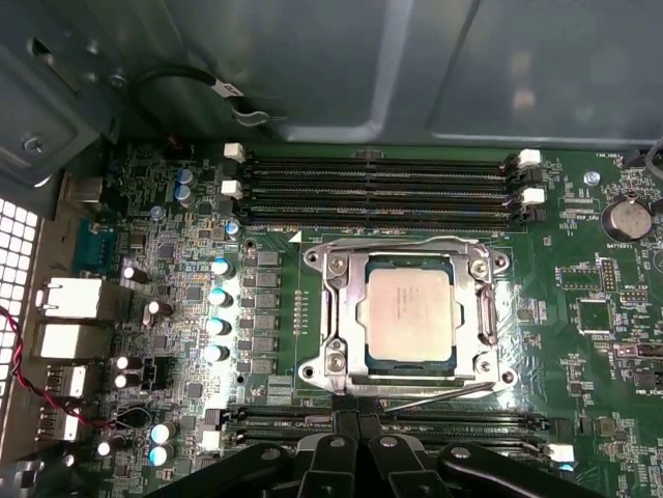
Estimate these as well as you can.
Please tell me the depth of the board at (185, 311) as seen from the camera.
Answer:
20.2 centimeters
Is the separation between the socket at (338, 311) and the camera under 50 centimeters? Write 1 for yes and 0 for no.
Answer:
1
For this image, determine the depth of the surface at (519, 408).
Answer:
19.0 centimeters
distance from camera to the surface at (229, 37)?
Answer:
15.5 centimeters
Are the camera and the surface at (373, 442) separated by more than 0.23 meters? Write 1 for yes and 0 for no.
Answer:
0
